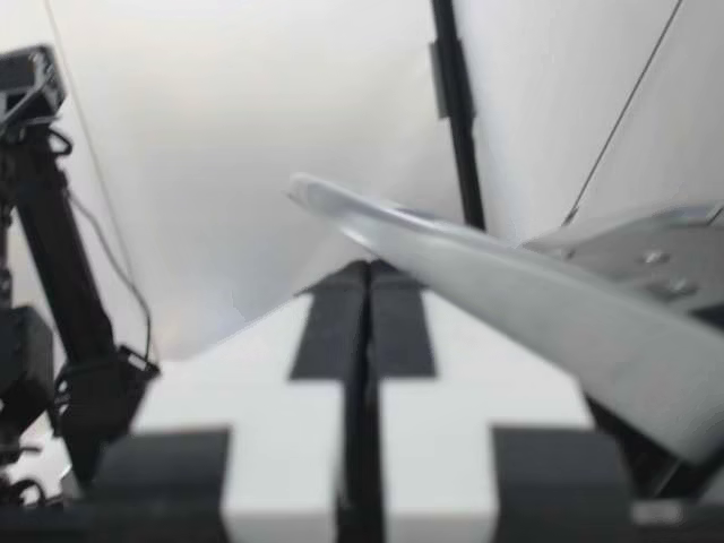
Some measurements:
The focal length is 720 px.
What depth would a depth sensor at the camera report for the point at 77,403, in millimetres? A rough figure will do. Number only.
592
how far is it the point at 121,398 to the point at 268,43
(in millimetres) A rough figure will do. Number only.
450
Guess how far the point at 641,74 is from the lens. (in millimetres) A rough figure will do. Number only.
501
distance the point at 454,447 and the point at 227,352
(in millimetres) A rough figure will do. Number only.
29
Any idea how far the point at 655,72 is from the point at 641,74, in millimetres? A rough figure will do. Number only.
14
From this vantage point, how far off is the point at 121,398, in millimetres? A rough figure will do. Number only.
595
